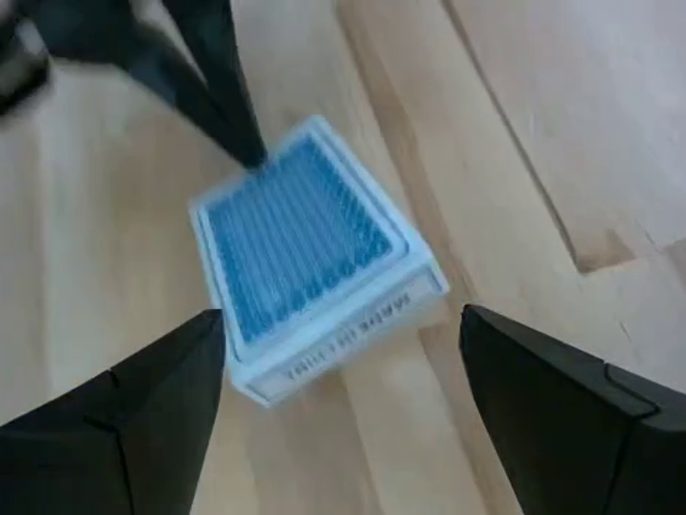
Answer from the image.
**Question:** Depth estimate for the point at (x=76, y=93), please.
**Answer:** approx. 24.9cm

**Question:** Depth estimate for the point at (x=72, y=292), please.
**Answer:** approx. 21.9cm

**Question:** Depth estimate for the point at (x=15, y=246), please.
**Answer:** approx. 23.5cm

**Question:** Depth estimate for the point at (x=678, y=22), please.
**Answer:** approx. 17.9cm

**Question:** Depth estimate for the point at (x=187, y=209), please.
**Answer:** approx. 21.3cm

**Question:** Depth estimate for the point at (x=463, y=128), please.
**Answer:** approx. 19.0cm

